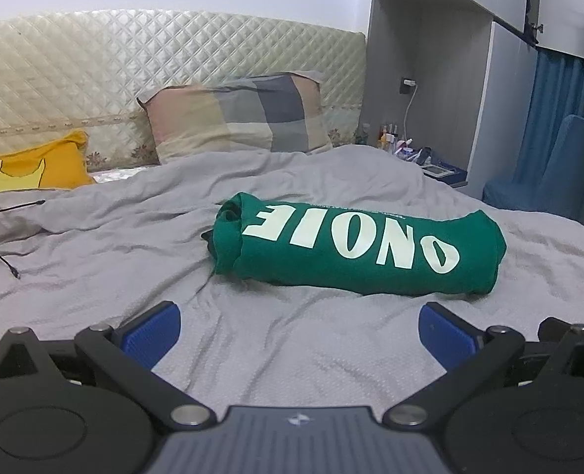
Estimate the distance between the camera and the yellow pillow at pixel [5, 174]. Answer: 81.2 cm
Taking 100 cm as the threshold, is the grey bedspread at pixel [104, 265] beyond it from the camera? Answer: no
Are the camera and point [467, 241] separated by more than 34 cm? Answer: yes
